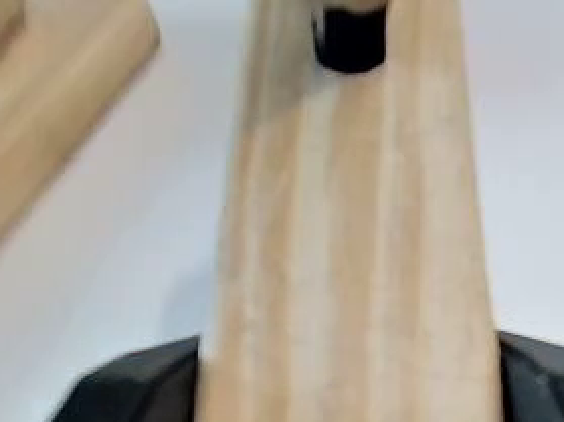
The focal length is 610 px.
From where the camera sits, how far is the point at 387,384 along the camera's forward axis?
3.18 inches

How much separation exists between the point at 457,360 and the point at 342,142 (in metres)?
0.04

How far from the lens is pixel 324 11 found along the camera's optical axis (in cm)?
11.3

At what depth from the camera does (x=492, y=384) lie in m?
0.08

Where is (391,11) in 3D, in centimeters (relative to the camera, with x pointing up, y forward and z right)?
(3.7, 12.4, 2.1)

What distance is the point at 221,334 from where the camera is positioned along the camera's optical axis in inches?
3.55

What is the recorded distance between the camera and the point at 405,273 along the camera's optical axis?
0.09m

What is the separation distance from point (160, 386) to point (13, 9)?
0.16 meters

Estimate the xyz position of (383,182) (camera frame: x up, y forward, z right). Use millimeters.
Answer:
(5, 104, 17)

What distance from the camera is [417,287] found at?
9.1cm

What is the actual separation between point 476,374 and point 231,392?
3.4cm

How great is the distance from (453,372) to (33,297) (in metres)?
0.12

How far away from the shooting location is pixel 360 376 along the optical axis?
0.269 ft

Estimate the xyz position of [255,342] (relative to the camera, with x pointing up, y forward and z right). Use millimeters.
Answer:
(-19, 88, -4)

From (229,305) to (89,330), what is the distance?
7.0 centimetres

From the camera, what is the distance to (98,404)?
0.234 ft

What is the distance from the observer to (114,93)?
21.5cm
